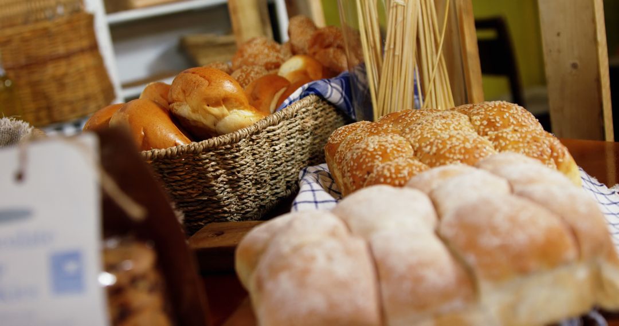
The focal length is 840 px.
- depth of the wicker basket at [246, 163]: 1.11 m.
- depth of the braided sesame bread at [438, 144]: 0.97 m.
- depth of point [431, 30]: 1.13 m.
